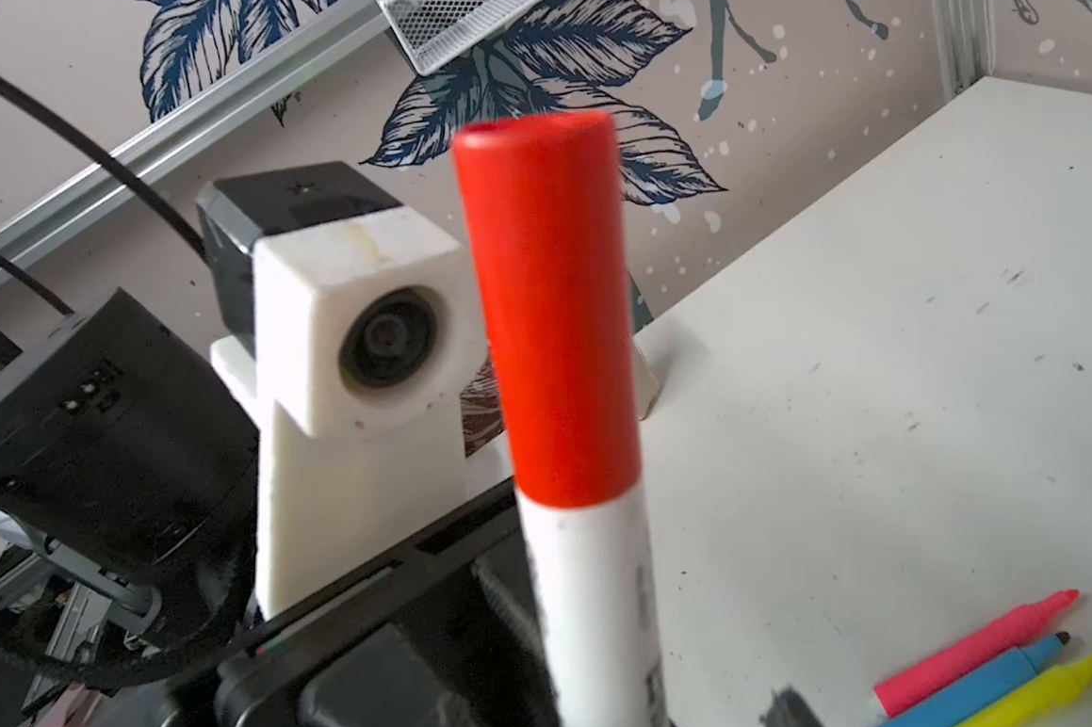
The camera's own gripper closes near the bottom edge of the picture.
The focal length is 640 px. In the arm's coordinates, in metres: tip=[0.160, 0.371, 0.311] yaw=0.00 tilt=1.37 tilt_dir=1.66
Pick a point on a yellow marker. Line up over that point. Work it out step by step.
Yellow marker: pixel (1056, 688)
Spot straight below the gripper: (610, 722)
Gap right in the image: about 0.115 m
Gap up in the image: about 0.103 m
Image right, in the arm's axes = (cos(yaw), sin(yaw)) = (cos(0.00), sin(0.00)) = (1.000, 0.000)
Image up, in the arm's axes = (-sin(yaw), cos(yaw)) = (0.000, 1.000)
Move = gap right * image right + gap up * image up = 0.115 * (1.000, 0.000) + 0.103 * (0.000, 1.000) = (0.115, 0.103) m
Target = tip + move = (0.160, 0.371) + (0.115, 0.103) = (0.275, 0.474) m
Length of the move = sqrt(0.115^2 + 0.103^2) = 0.154 m
Lined up before the move (within 0.02 m)? 0.154 >= 0.02, so no
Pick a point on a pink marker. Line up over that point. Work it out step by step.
Pink marker: pixel (1025, 621)
Spot straight below the gripper: (610, 722)
Gap right in the image: about 0.116 m
Gap up in the image: about 0.136 m
Image right, in the arm's axes = (cos(yaw), sin(yaw)) = (cos(0.00), sin(0.00)) = (1.000, 0.000)
Image up, in the arm's axes = (-sin(yaw), cos(yaw)) = (0.000, 1.000)
Move = gap right * image right + gap up * image up = 0.116 * (1.000, 0.000) + 0.136 * (0.000, 1.000) = (0.116, 0.136) m
Target = tip + move = (0.160, 0.371) + (0.116, 0.136) = (0.276, 0.507) m
Length of the move = sqrt(0.116^2 + 0.136^2) = 0.179 m
Lined up before the move (within 0.02 m)? 0.179 >= 0.02, so no
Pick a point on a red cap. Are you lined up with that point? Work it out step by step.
Red cap: pixel (535, 167)
Spot straight below the gripper: (610, 722)
Gap right in the image: about 0.025 m, after correcting for the viewing angle (in raw pixels, the point is left of the landing spot)
Gap up in the image: about 0.012 m
Image right, in the arm's axes = (cos(yaw), sin(yaw)) = (cos(0.00), sin(0.00)) = (1.000, 0.000)
Image up, in the arm's axes = (-sin(yaw), cos(yaw)) = (0.000, 1.000)
Move = gap right * image right + gap up * image up = 0.025 * (1.000, 0.000) + 0.012 * (0.000, 1.000) = (0.025, 0.012) m
Target = tip + move = (0.160, 0.371) + (0.025, 0.012) = (0.185, 0.383) m
Length of the move = sqrt(0.025^2 + 0.012^2) = 0.028 m
Lined up (within 0.02 m)? 0.028 >= 0.02, so no
